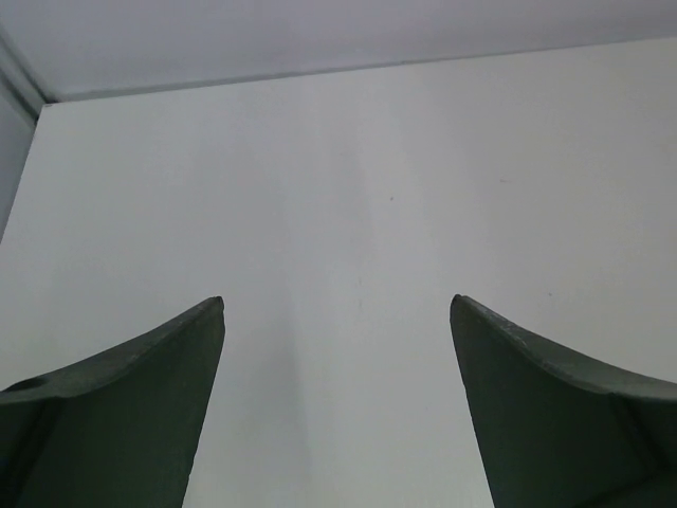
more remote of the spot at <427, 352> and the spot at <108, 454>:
The spot at <427, 352>
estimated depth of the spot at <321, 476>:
0.255 meters
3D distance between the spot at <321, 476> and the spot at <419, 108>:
0.346 meters
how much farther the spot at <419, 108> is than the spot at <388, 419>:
0.153 meters
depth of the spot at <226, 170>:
0.386 meters
